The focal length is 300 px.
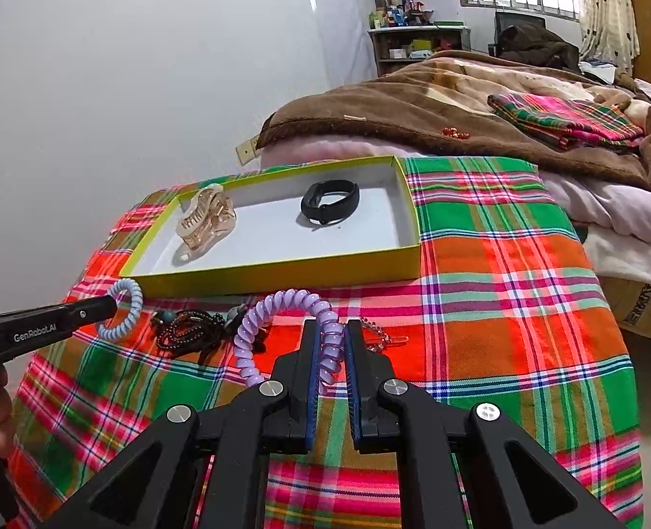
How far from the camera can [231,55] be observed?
0.99 m

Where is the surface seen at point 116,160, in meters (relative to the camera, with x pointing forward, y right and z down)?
(0.761, -0.686, -0.334)

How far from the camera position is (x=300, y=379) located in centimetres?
8.5

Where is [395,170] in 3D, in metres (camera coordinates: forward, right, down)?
(0.301, 0.074, -0.099)

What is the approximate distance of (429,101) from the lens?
1.808ft

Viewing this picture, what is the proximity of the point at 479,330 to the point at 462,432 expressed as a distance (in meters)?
0.12

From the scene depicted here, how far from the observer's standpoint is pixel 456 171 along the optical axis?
312 millimetres

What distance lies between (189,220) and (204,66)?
39.31 inches

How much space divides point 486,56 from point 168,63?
5.152 ft

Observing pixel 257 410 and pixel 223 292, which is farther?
pixel 223 292

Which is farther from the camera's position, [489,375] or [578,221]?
[578,221]

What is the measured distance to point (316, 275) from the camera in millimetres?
218

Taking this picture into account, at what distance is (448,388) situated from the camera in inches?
5.95

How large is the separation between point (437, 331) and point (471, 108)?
63.5 cm

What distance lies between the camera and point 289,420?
7.1 cm

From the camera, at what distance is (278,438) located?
0.217ft

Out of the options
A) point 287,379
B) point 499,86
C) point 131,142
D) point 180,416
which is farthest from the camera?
point 131,142

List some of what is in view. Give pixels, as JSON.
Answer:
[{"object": "lilac coil hair tie", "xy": [293, 331]}]
